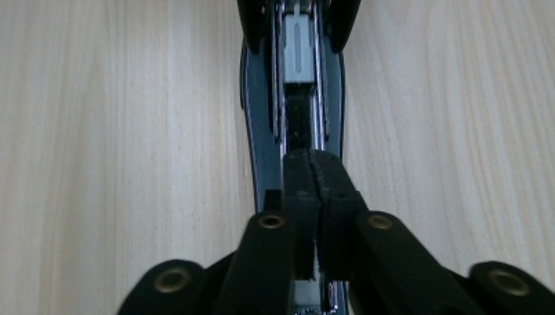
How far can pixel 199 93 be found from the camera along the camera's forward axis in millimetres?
163

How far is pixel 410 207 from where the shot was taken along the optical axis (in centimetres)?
15.4

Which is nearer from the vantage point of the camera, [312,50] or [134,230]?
[312,50]

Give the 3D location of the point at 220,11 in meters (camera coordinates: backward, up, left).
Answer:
(-0.170, 0.083, 0.032)

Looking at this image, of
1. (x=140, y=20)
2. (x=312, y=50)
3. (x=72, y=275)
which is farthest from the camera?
(x=140, y=20)

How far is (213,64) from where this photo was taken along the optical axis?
0.541 feet

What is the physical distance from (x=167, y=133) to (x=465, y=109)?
0.162m

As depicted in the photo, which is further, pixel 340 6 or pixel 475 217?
pixel 475 217

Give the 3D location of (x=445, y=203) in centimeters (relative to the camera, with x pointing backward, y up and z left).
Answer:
(-15.5, -2.4, -8.8)

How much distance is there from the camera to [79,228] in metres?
0.152

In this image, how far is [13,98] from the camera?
16.2 centimetres

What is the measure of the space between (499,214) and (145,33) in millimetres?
214

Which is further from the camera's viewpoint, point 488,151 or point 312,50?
point 488,151

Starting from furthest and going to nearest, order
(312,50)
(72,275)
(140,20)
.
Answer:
(140,20) → (72,275) → (312,50)

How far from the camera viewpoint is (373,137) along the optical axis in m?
0.159

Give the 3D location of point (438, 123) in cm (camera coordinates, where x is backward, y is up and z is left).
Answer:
(-16.1, 1.8, -8.7)

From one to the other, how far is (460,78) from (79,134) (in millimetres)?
209

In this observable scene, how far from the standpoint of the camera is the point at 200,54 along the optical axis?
0.544 feet

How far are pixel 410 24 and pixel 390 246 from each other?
0.498ft

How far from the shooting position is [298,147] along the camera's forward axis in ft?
0.361

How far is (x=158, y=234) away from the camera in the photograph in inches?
5.96

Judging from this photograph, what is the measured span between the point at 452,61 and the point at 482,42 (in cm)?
2.2

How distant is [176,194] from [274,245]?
0.104 meters
